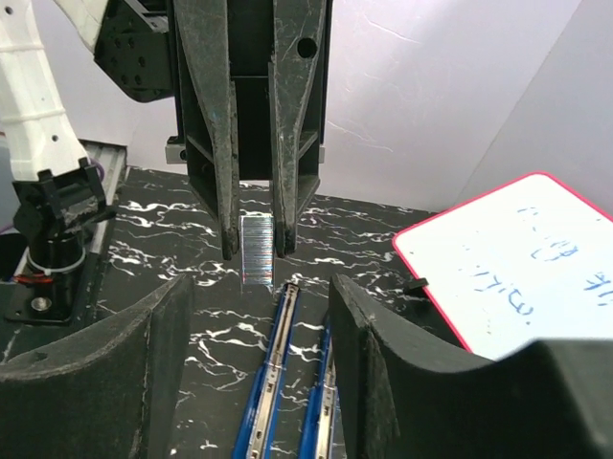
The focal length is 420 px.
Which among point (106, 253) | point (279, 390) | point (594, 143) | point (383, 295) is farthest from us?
point (594, 143)

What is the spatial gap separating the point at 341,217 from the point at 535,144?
15.68 inches

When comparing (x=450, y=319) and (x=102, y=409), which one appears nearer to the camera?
(x=102, y=409)

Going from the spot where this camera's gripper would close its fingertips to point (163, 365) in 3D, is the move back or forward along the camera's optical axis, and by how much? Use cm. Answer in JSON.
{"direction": "back", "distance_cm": 4.4}

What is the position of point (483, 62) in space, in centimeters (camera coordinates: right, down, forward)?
(33.1, -31.4, 80.0)

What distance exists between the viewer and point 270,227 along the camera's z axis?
0.455 ft

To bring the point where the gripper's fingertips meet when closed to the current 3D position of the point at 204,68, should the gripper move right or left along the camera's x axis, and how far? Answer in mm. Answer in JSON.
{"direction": "left", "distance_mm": 21}

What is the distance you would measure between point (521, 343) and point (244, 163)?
503mm

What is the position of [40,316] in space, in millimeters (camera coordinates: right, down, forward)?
(-302, 98, 449)

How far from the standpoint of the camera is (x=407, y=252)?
2.335ft

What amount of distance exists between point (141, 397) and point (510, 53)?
0.902 m

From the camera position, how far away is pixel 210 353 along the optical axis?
19.27 inches

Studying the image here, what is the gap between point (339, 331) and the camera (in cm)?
11.9

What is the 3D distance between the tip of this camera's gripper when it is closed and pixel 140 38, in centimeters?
21.1

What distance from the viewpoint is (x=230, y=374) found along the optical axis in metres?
0.476

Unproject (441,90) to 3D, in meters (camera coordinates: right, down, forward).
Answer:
(0.258, -0.269, 0.818)

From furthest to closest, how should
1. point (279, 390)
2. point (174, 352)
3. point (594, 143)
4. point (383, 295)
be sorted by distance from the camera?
point (594, 143), point (383, 295), point (279, 390), point (174, 352)

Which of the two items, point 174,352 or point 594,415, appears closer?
point 594,415

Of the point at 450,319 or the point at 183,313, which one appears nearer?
the point at 183,313

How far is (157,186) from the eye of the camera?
2.344ft

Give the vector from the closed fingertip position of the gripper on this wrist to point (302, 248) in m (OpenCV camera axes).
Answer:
(0.009, 0.013, 0.561)

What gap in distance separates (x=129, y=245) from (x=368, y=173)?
1.720 feet

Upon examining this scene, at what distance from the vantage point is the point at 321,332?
22.51 inches

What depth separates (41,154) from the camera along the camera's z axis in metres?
0.402

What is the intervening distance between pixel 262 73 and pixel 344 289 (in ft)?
0.374

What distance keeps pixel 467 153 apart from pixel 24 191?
2.732ft

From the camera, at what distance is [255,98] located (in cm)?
19.3
